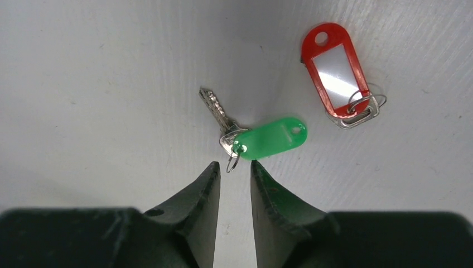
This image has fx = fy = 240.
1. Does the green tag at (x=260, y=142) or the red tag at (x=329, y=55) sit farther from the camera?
The green tag.
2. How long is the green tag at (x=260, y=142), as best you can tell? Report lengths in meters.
0.050 meters.
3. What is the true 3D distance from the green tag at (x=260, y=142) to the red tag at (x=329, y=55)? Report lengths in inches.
2.6 inches.
